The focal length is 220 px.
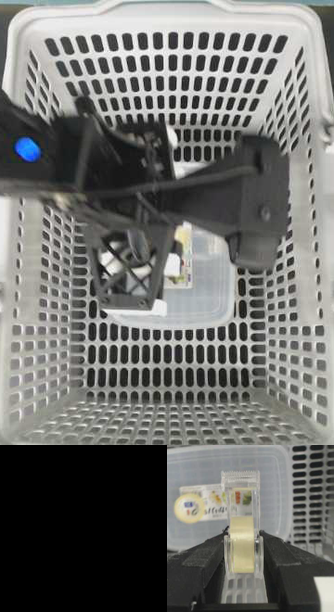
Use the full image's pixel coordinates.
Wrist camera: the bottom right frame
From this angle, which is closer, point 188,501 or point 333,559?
point 188,501

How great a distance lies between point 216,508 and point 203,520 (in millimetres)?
32

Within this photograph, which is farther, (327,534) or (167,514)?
(327,534)

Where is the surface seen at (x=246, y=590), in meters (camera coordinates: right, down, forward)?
(-0.006, 0.098, 0.348)

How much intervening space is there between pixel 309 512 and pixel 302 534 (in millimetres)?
44

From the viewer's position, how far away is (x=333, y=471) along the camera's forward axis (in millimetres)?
371

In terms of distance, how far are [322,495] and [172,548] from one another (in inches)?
10.55

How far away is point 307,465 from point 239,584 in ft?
0.746

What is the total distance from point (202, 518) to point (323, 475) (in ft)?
0.701

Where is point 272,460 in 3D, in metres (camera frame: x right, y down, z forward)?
(0.031, -0.096, 0.315)

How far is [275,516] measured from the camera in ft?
1.124

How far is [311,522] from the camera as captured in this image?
406 millimetres

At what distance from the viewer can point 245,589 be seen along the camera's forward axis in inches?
13.76

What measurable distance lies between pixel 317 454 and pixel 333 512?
104 mm

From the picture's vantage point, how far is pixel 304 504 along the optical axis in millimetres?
398

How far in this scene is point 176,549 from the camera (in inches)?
13.98

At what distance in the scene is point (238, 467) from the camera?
1.042 ft

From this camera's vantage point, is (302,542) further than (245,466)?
Yes

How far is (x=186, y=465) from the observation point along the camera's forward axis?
31.4 cm

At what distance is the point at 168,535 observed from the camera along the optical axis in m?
0.346

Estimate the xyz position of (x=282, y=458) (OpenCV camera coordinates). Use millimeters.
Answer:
(45, -99, 312)
